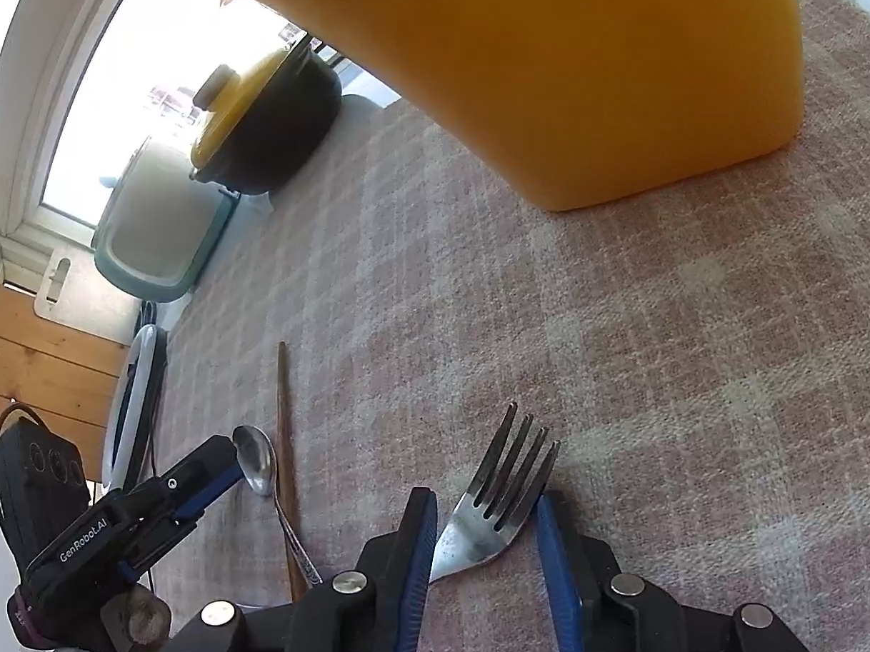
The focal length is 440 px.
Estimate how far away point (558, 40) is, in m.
0.076
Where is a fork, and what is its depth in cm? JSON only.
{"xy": [495, 505], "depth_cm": 13.0}
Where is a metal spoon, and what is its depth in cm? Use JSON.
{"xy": [253, 444], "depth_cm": 22.5}
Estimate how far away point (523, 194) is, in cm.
14.9
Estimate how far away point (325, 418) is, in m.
0.199
